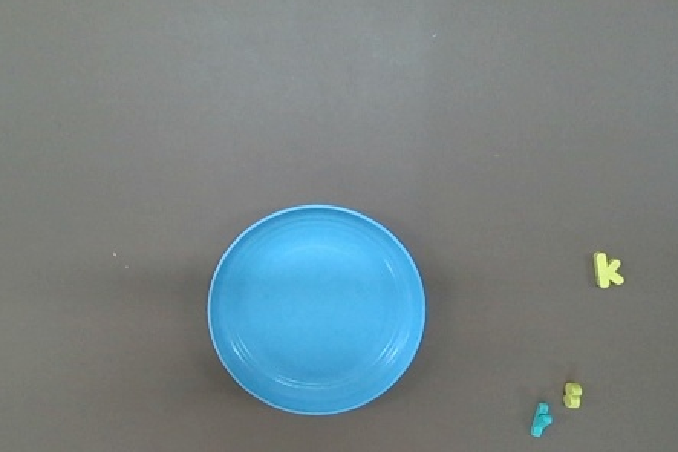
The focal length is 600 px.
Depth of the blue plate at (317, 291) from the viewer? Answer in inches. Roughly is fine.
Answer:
22 inches
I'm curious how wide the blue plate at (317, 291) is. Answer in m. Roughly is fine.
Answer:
0.20 meters
